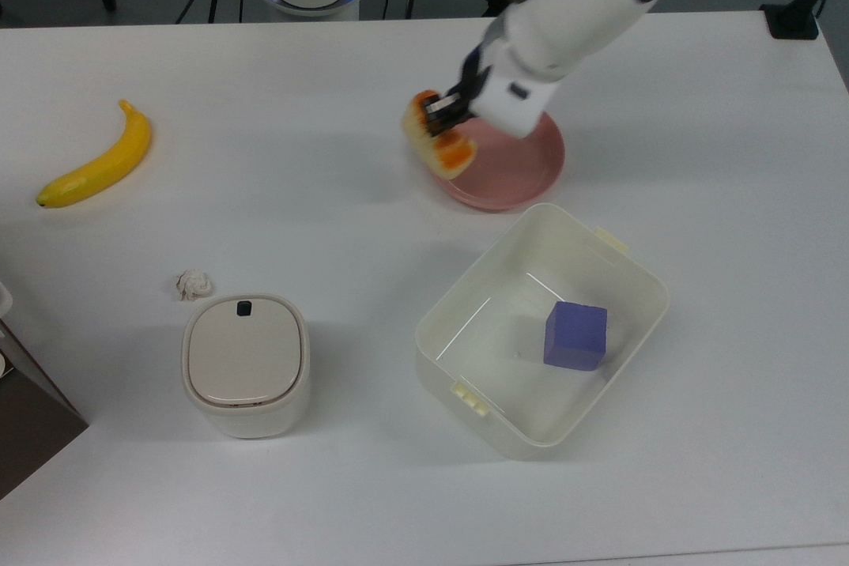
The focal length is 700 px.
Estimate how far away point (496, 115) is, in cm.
67.3
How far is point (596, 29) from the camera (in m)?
0.589
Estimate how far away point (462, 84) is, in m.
0.754
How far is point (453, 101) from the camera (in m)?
0.775
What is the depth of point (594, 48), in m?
0.618
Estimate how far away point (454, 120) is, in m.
0.820
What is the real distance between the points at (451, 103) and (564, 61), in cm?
16.0
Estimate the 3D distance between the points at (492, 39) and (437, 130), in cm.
19.8
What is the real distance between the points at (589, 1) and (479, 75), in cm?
16.7
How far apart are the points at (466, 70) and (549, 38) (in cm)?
13.7
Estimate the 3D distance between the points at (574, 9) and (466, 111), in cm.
22.0
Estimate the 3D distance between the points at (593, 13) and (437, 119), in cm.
23.7
